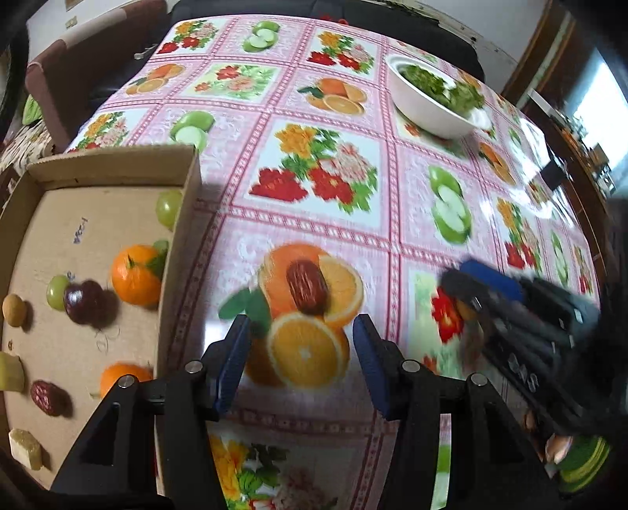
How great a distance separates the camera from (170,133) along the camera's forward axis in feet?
0.591

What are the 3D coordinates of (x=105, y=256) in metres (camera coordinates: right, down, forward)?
(-0.132, 0.000, 0.123)

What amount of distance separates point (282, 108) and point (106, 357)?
25.5 centimetres

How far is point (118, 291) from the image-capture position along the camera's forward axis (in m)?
0.102

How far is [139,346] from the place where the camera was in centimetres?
10.7

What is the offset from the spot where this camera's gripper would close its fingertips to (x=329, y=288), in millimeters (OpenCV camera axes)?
(16, -16, 14)

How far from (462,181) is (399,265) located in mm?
142

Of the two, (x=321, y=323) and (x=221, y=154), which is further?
(x=221, y=154)

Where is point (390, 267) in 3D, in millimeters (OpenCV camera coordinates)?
(60, 7, 156)

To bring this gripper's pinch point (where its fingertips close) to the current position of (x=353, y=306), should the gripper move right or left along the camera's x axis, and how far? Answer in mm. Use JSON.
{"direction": "right", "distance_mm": 31}

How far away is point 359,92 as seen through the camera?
9.70 inches

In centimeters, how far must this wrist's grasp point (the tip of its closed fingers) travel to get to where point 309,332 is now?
0.9

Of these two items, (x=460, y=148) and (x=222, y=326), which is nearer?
(x=222, y=326)

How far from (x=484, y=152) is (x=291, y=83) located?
28.0cm

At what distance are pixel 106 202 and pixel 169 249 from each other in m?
0.106

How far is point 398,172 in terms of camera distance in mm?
193

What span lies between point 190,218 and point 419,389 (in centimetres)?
15.2

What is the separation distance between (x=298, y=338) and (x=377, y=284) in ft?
0.200

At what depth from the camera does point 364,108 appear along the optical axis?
23.1 cm

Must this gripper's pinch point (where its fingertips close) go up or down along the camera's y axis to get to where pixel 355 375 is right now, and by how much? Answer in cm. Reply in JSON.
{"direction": "down", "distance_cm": 3.3}

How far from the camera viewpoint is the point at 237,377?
8.6cm

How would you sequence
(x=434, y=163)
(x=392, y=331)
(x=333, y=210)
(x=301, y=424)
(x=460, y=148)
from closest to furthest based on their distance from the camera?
(x=301, y=424) → (x=392, y=331) → (x=333, y=210) → (x=434, y=163) → (x=460, y=148)

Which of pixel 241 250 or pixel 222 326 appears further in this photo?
pixel 241 250

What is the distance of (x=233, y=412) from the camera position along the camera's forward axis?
0.352ft

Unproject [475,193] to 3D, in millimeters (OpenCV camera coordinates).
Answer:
(186, -68, 204)

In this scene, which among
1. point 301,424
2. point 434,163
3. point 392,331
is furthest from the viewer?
point 434,163

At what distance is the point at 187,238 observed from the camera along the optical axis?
14.4 cm
